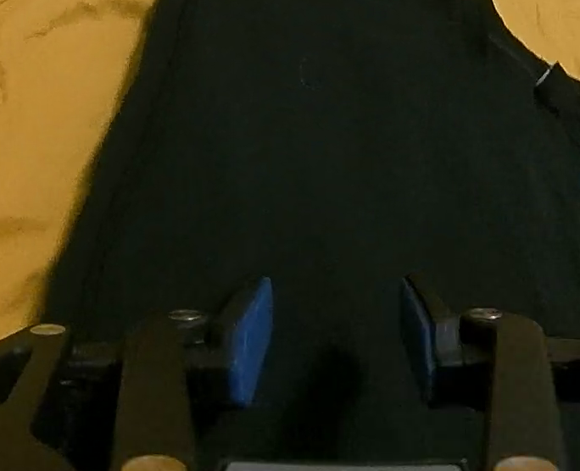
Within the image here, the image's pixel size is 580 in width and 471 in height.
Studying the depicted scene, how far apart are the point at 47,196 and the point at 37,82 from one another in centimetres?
4.7

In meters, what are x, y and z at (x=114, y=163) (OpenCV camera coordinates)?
(-0.060, -0.023, 0.208)

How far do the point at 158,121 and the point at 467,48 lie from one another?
236 millimetres

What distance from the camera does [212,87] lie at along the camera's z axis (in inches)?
9.49

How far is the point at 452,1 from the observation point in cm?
38.5

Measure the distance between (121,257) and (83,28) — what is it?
0.106 metres

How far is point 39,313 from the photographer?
0.595 feet

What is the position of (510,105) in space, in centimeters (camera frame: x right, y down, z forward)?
(13.8, -8.0, 37.3)

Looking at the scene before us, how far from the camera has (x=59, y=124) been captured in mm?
214

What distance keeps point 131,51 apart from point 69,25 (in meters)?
0.028

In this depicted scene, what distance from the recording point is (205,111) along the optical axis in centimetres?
23.4

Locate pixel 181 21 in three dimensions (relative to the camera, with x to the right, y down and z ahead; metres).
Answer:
(-0.046, -0.087, 0.248)

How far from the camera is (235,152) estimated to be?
23.3cm

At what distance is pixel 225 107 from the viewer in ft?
0.789

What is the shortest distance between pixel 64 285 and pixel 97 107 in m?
0.077

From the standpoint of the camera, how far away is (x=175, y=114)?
0.228 meters

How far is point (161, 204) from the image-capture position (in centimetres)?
21.0
